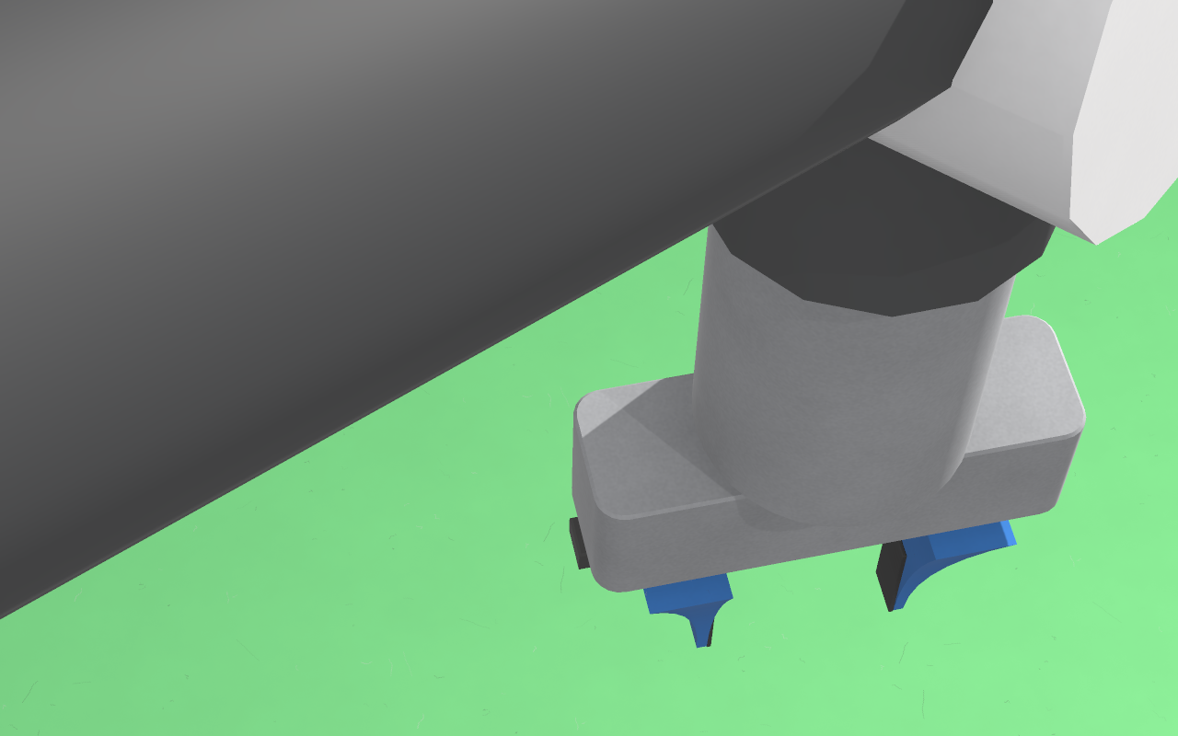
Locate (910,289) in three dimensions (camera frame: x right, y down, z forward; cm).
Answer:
(4.9, -1.2, 38.1)

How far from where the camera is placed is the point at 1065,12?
298 millimetres

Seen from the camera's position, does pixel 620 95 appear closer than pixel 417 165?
No

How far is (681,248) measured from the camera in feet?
6.904

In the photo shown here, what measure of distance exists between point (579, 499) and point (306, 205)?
0.273m

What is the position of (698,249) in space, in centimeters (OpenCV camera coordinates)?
(9.2, -9.9, 210.4)

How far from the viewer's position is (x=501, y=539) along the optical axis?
74.58 inches

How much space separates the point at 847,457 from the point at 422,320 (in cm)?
21.0

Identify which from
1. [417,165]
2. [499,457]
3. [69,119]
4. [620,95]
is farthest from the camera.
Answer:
[499,457]

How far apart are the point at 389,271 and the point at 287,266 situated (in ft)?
0.045

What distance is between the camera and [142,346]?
200 mm

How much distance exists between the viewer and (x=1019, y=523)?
1.905m

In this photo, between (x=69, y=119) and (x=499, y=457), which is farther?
(x=499, y=457)

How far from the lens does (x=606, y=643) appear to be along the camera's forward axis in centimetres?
182.9

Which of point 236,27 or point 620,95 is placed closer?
point 236,27

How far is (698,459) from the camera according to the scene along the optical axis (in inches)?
18.22

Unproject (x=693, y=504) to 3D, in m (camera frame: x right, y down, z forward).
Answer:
(0.019, 0.025, 0.458)

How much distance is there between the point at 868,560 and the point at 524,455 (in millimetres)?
280

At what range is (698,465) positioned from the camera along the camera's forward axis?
46.2cm

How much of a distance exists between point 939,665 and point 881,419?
1.425m

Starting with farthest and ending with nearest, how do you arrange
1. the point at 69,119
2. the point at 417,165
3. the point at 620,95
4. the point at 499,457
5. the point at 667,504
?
1. the point at 499,457
2. the point at 667,504
3. the point at 620,95
4. the point at 417,165
5. the point at 69,119

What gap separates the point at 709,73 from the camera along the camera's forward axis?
0.257 metres

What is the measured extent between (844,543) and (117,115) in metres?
0.302
